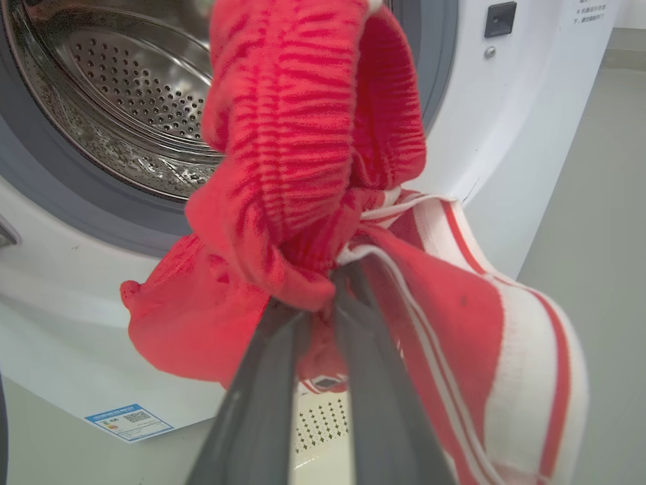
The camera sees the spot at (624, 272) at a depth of 24 inches.
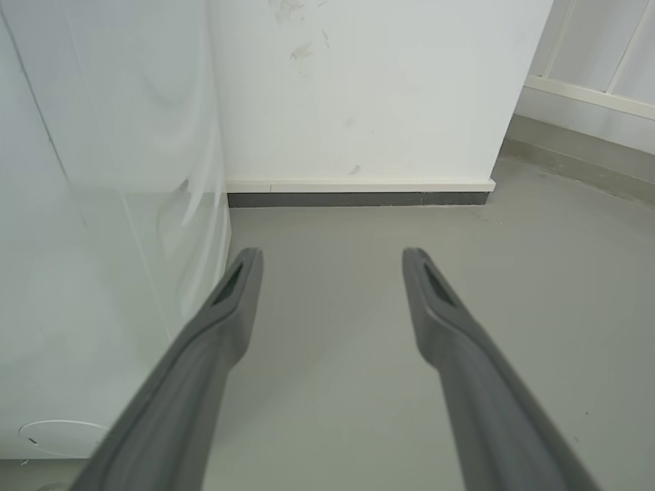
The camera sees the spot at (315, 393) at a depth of 21 inches.
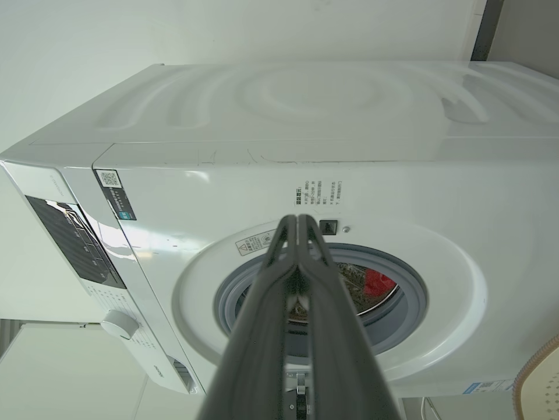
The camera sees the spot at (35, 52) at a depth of 31 inches.
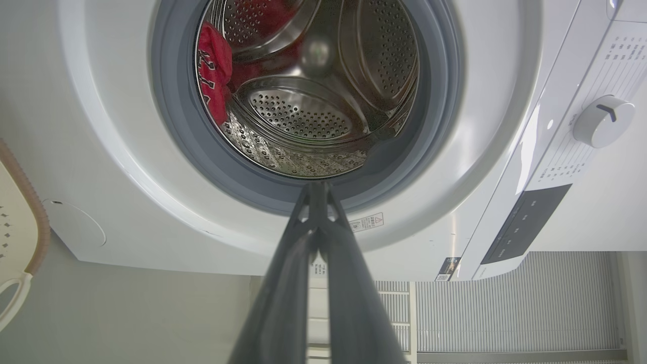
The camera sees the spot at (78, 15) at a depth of 9 inches.
